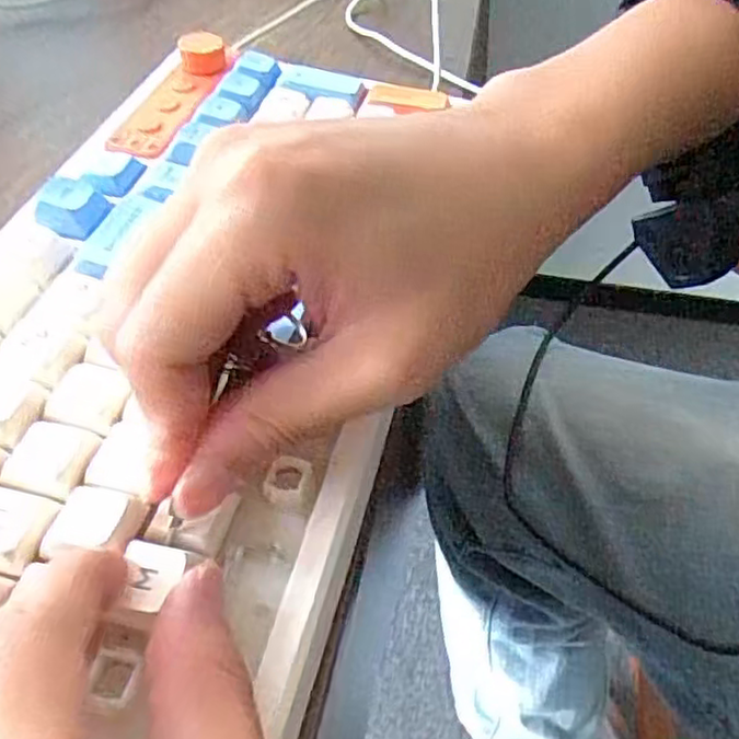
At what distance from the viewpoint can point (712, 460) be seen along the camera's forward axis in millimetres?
379

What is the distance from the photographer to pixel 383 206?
149mm

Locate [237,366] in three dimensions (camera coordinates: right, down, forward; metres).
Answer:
(-0.030, -0.002, 0.176)

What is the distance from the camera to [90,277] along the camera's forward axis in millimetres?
224

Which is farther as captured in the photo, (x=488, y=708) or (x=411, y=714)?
(x=411, y=714)

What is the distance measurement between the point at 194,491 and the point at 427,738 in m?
0.794

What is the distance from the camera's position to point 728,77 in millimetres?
204

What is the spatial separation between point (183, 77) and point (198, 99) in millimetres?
14

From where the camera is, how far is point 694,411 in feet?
1.312

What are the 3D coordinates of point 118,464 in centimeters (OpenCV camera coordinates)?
(-6.0, 2.2, 19.0)

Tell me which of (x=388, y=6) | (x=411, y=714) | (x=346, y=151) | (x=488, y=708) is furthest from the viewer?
(x=411, y=714)

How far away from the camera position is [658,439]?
1.326 ft

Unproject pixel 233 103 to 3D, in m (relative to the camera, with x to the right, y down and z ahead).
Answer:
(-0.052, -0.106, 0.284)

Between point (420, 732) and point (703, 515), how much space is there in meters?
0.598

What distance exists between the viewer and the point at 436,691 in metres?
0.889

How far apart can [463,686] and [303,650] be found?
0.576 m

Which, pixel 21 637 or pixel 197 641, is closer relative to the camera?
pixel 21 637

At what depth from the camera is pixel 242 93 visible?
0.949 ft

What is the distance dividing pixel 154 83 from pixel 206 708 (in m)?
0.245

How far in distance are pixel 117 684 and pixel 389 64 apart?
1.068 ft

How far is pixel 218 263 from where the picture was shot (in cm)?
14.5

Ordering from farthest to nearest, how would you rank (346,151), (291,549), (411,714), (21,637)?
(411,714) > (291,549) > (346,151) > (21,637)
